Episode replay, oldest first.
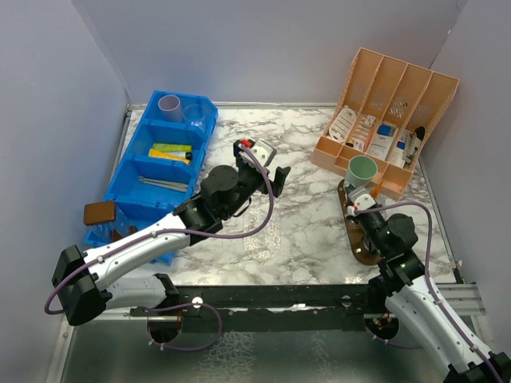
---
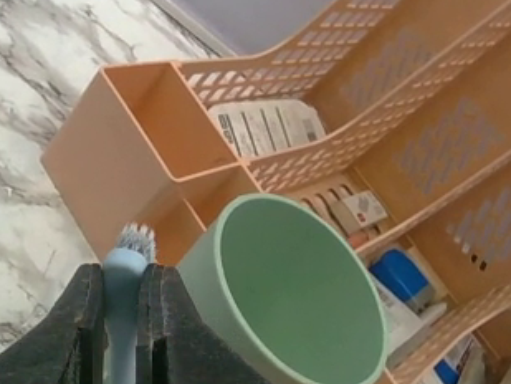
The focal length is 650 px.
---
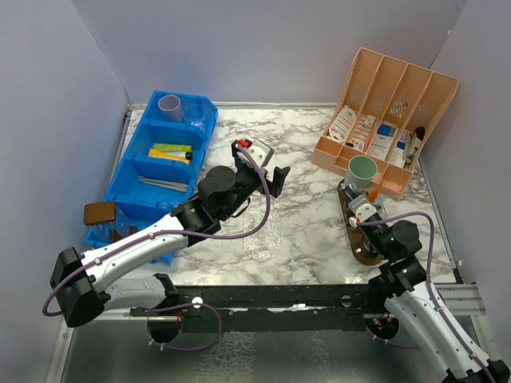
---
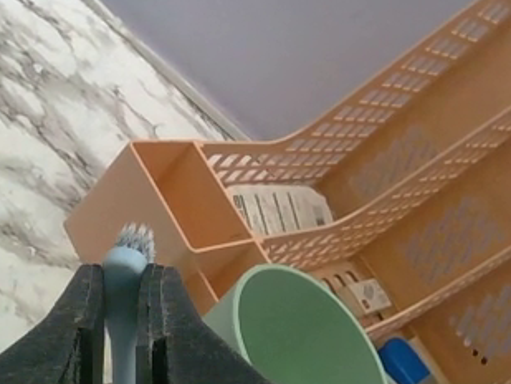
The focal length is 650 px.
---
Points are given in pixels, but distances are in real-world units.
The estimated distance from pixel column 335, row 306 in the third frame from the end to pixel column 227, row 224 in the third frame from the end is 6.5 centimeters.
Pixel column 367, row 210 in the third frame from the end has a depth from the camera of 60.5 centimeters.
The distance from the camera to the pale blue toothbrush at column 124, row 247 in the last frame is 14.0 centimeters.
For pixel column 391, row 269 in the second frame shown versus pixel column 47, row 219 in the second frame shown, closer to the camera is pixel column 47, row 219 in the second frame shown.
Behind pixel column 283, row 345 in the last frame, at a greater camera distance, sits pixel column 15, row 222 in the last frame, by 8.9 centimeters.
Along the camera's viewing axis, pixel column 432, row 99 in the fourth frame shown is 60.5 centimeters out.
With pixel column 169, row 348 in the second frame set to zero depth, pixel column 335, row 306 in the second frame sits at 20.2 centimeters.
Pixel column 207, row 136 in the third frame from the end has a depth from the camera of 40.7 centimeters.
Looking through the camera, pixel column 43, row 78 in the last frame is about 52.7 centimeters away.
